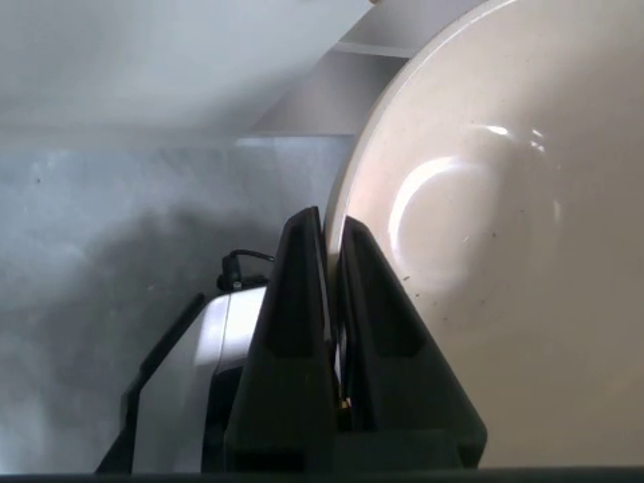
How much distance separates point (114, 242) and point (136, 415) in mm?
305

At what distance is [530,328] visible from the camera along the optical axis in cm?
16.8

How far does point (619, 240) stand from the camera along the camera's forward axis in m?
0.163

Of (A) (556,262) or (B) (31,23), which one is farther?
(B) (31,23)

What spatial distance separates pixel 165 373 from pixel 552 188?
0.478 metres

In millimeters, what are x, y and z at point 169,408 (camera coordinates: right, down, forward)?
(-185, 203, 514)

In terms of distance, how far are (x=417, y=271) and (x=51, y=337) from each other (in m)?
0.677

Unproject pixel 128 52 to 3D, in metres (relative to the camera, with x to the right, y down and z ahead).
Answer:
(-0.151, -0.147, 0.330)

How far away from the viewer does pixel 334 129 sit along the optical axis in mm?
769

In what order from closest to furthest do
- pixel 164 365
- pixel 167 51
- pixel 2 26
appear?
pixel 2 26, pixel 167 51, pixel 164 365

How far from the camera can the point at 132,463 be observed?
19.79 inches

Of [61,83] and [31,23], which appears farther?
[61,83]

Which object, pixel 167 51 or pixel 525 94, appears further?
pixel 167 51

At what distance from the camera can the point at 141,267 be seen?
0.716 meters

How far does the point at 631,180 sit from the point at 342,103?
66.6cm

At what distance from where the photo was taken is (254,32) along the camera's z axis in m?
0.344

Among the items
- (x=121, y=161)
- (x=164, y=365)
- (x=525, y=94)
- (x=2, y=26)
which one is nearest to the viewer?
(x=525, y=94)

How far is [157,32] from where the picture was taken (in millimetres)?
312

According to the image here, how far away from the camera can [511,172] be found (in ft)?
0.550

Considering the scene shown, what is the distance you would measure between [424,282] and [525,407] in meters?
0.055

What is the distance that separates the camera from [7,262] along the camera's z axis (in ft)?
2.031

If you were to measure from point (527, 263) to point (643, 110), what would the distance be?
6.2cm

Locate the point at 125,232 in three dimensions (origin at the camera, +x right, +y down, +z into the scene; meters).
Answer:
(-0.327, -0.015, 0.704)
